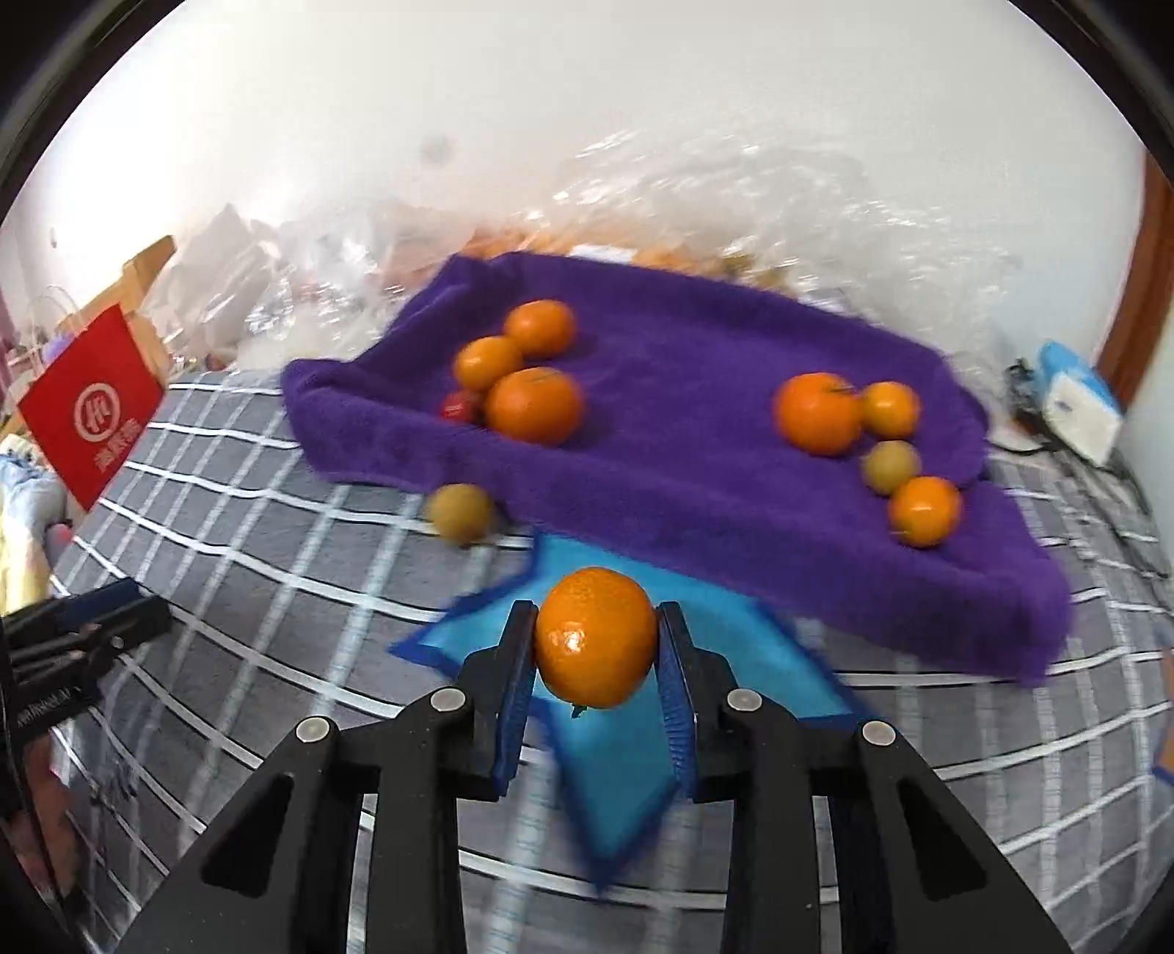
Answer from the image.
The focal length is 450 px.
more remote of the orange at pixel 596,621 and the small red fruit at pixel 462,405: The small red fruit
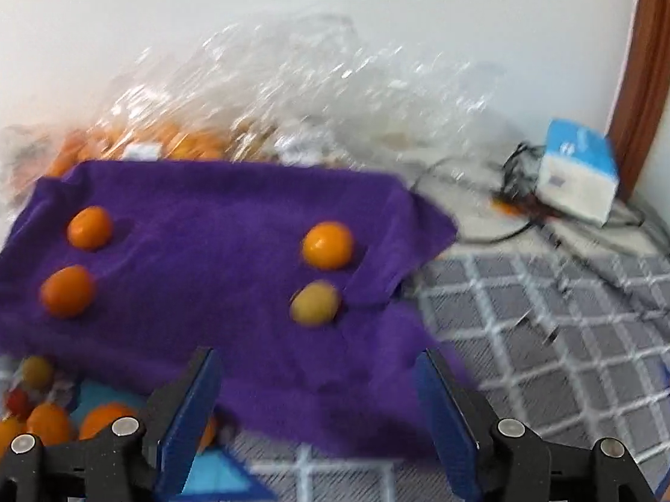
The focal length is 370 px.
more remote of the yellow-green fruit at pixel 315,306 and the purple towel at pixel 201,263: The purple towel
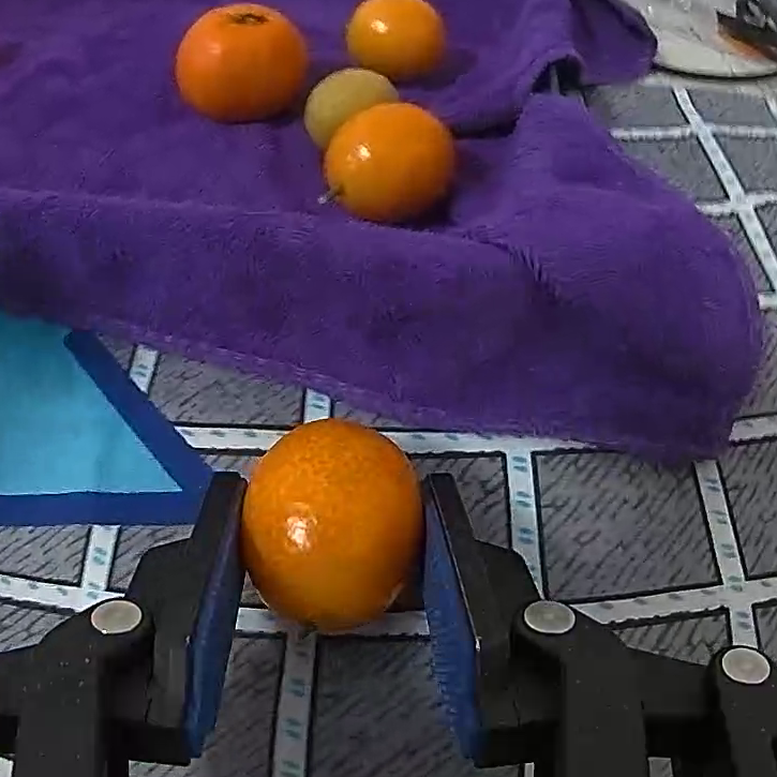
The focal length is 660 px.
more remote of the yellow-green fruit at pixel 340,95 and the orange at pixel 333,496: The yellow-green fruit
